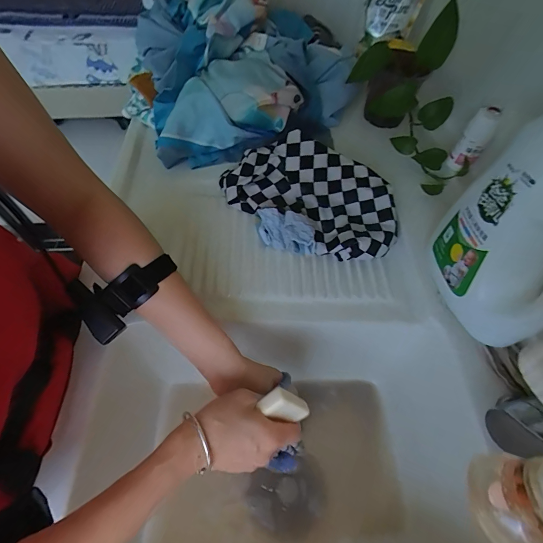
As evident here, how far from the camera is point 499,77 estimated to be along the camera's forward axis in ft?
1.830

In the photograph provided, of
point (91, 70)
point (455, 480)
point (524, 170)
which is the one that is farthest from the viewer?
point (91, 70)

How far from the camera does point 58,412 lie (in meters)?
0.348

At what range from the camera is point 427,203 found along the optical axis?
0.622 meters

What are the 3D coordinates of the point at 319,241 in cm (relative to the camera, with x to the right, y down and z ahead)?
(7.1, -4.5, 49.1)

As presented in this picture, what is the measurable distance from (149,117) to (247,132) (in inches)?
8.13

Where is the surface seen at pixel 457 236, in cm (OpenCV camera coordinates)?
(22.8, -4.3, 40.7)

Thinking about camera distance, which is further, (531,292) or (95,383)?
(95,383)

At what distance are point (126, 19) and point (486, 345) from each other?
2.871 meters

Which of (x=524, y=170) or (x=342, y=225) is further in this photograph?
(x=342, y=225)

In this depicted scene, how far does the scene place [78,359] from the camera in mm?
383

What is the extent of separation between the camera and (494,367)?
40.5 cm

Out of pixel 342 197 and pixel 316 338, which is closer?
pixel 316 338

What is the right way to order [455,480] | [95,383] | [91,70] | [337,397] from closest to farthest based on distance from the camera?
[95,383] < [455,480] < [337,397] < [91,70]

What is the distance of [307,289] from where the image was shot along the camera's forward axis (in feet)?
1.536

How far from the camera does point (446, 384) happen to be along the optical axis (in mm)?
451

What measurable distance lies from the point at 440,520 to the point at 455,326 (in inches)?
10.01

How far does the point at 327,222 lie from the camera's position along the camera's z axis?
516mm

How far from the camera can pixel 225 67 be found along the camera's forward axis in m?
0.558

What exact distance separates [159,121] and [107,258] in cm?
38.3

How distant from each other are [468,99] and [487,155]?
8.34 inches

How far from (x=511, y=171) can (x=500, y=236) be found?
0.066 m

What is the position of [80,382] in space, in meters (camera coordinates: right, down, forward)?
(-0.222, 0.129, 0.385)
